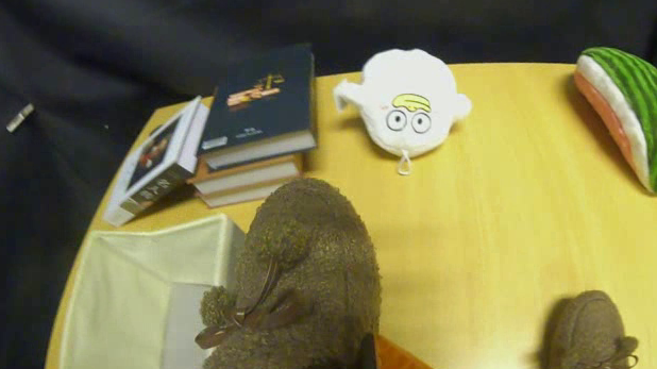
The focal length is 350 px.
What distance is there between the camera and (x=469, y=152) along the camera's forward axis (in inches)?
19.16

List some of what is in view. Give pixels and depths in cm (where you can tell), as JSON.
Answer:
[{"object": "bow lace", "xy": [266, 291]}, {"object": "cream fabric storage box", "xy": [134, 325], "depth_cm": 34.8}, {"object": "light wooden desk", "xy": [517, 230], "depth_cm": 38.5}]

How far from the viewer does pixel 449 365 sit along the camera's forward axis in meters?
0.308

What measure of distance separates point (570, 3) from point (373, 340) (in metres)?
0.878

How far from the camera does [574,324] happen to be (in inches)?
9.39

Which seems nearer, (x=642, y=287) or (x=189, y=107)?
(x=642, y=287)

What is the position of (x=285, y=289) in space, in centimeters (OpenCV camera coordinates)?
(-1.7, 4.5, 12.6)

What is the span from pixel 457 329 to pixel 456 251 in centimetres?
10.9

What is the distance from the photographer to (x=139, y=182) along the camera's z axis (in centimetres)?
52.6

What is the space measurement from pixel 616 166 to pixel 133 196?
775mm

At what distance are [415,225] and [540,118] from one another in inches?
12.20

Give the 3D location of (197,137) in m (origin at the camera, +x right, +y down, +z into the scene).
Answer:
(-0.212, -0.087, 0.531)

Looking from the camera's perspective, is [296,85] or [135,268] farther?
[296,85]

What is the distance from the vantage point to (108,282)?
33.2 cm

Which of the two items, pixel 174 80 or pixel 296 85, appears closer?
pixel 296 85

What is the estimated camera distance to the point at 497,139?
19.21 inches

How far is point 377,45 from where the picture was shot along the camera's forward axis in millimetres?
728

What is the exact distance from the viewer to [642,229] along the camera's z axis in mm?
318
